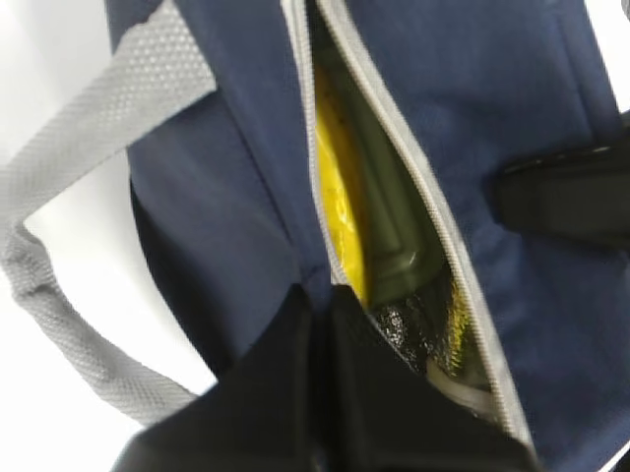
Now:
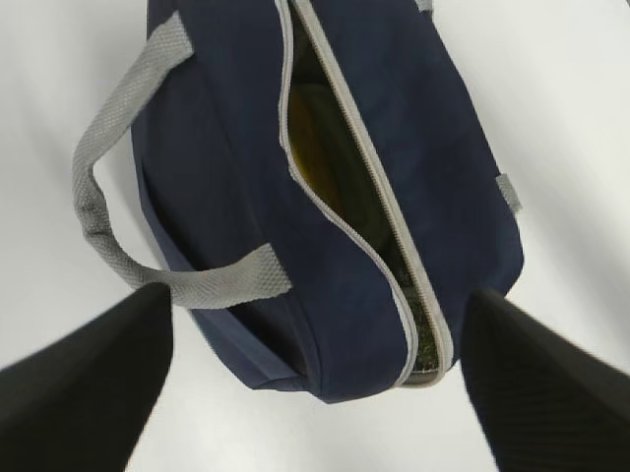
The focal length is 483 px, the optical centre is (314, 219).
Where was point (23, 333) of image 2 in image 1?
out of view
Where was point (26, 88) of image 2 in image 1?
out of view
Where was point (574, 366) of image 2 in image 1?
on the gripper
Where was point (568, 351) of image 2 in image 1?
on the gripper
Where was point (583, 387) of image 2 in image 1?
on the gripper
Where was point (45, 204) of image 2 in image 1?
out of view
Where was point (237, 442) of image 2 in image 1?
out of view
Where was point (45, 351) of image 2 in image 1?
on the gripper
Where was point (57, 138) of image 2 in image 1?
out of view
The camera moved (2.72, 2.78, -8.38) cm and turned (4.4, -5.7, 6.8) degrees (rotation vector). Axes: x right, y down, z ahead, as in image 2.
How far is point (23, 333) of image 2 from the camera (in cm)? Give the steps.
Match in image 1: out of view, so can't triangulate
Depth: about 34.6 cm
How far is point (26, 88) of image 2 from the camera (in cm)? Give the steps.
Match in image 1: out of view, so can't triangulate
Depth: about 37.3 cm
